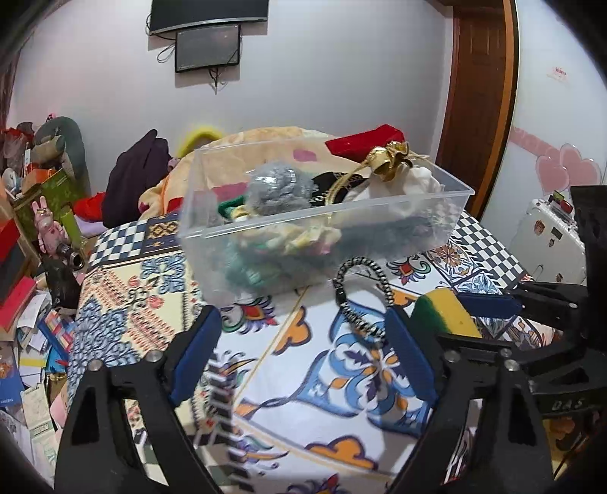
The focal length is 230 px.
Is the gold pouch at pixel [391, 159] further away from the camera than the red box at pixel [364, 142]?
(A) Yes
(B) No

(B) No

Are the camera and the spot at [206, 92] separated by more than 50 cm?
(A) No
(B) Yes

(B) Yes

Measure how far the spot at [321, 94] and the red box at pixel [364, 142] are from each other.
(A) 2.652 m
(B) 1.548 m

(B) 1.548 m

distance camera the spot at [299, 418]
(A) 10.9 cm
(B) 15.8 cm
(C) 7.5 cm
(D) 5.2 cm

(A) 10.9 cm

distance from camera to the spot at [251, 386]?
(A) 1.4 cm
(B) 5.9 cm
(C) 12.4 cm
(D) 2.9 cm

(C) 12.4 cm

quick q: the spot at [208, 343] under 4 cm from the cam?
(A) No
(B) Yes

(A) No

